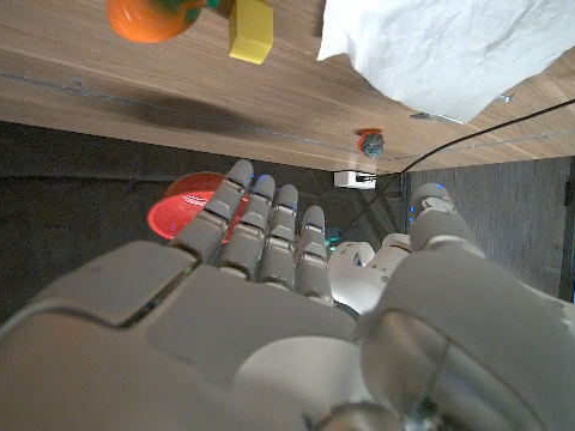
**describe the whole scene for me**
a grey robot hand with its fingers stretched out fills the lower part of the view, with a red round dish just past the fingers. above it is a wooden surface holding a yellow block, an orange item with a bit of green, and a crumpled white cloth or paper. a black cable runs along the right side, and the area behind is dark.

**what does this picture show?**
it shows a robot's grey hand by a wooden surface, with a yellow block, something orange, a white crumpled sheet and a red dish in view.

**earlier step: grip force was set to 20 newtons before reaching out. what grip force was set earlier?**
the grip force was set to 20 newtons.

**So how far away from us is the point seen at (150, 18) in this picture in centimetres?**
Around 15.1 cm

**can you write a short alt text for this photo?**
a grey robot hand reaches out near a wooden surface with a few objects on it.

